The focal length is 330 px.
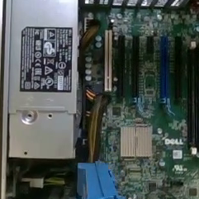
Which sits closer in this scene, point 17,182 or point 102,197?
point 102,197

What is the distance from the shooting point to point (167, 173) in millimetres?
467

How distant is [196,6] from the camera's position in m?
0.479

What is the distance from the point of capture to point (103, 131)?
464 millimetres

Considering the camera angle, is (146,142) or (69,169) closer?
(69,169)

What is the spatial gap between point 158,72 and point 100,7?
126 mm

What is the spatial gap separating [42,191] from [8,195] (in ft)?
0.211

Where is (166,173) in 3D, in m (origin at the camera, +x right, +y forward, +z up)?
(0.095, 0.467, -0.105)

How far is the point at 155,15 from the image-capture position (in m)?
0.484

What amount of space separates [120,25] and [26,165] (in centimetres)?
24.3

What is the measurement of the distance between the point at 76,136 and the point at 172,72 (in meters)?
0.209

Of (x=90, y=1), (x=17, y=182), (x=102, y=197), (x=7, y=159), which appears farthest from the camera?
(x=90, y=1)

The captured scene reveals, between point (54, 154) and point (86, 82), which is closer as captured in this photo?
point (54, 154)

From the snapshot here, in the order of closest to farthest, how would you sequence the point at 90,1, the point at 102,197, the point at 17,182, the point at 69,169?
the point at 102,197, the point at 17,182, the point at 69,169, the point at 90,1

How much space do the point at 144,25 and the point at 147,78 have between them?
3.11 inches

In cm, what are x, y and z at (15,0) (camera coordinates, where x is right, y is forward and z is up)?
(-8.4, 31.9, 9.8)

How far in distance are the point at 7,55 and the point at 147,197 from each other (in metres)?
0.283

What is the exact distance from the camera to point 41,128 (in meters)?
0.314

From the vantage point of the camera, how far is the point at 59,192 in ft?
1.271

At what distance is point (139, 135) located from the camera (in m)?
0.462

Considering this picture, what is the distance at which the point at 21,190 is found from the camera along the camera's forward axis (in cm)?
33.6

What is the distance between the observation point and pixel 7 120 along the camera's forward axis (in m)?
0.310

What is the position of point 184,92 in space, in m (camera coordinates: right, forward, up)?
(0.122, 0.477, 0.009)
